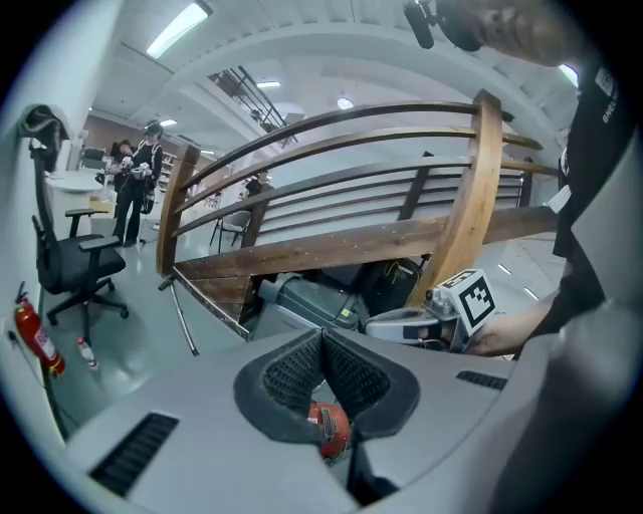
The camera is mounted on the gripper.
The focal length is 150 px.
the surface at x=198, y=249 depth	2.060 metres.
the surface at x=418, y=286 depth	0.729 metres.
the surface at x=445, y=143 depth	1.829 metres.
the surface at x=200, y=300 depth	1.191 metres.
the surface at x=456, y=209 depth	0.624 metres.
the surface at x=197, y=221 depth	0.985 metres.
